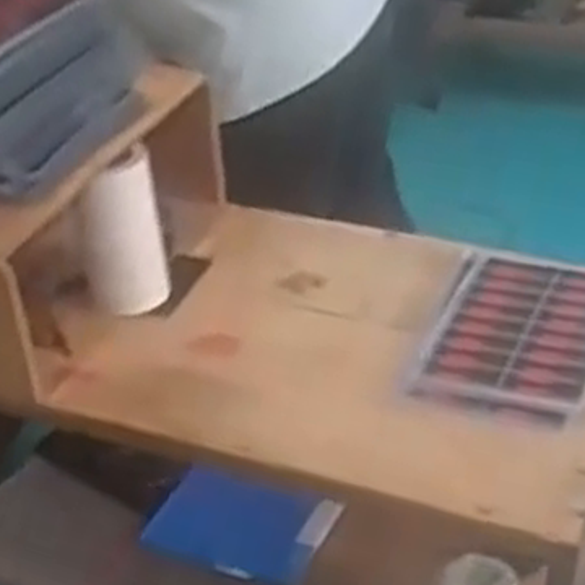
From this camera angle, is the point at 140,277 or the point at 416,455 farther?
the point at 140,277

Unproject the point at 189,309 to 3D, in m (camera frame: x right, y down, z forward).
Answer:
(-0.132, 0.022, 1.544)

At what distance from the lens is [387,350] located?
142.0 cm

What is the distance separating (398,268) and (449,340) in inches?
6.61

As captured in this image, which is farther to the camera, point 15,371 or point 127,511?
point 127,511

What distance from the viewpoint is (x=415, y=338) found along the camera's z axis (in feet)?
4.682

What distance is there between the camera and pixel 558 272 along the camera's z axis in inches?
58.72

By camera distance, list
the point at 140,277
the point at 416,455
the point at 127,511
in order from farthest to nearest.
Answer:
1. the point at 127,511
2. the point at 140,277
3. the point at 416,455

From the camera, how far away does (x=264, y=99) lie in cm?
170.2

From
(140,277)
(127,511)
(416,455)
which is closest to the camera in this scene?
(416,455)

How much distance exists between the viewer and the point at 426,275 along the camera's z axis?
153.3cm

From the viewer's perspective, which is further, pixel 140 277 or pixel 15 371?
pixel 140 277

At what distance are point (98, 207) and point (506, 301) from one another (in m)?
0.493

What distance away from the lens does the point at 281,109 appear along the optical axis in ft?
5.657

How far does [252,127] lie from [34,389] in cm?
55.0

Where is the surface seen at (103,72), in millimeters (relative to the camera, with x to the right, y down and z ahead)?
(-227, -260, 1473)

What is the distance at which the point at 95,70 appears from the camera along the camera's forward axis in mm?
1461

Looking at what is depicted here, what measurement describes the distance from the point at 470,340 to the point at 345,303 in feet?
0.583

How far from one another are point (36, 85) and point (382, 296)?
1.586 feet

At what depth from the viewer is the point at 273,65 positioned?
1.696 m

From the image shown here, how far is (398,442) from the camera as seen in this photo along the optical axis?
130.3cm

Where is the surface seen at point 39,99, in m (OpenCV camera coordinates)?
(-0.279, -0.211, 1.353)

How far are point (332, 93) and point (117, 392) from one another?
0.578 meters
